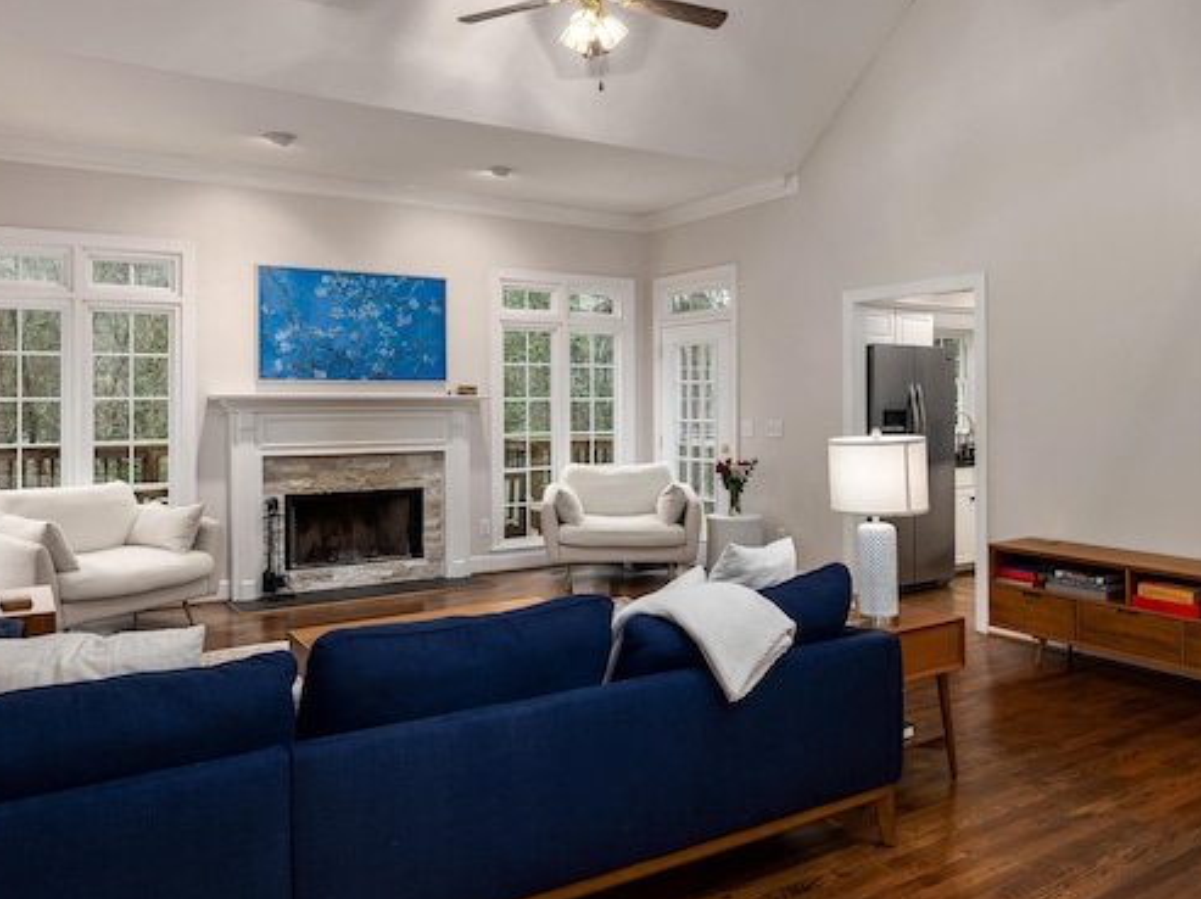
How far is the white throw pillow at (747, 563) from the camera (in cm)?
302.0
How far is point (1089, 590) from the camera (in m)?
4.686
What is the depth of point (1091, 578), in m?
4.711
